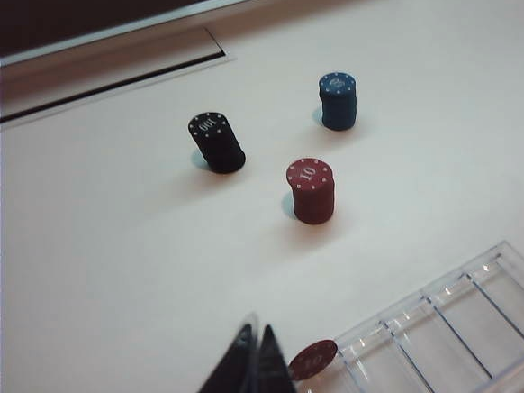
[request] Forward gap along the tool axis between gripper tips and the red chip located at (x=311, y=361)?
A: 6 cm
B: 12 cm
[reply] B: 12 cm
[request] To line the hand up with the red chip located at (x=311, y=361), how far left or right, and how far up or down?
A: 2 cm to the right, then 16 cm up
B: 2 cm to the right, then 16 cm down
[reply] B: 2 cm to the right, then 16 cm down
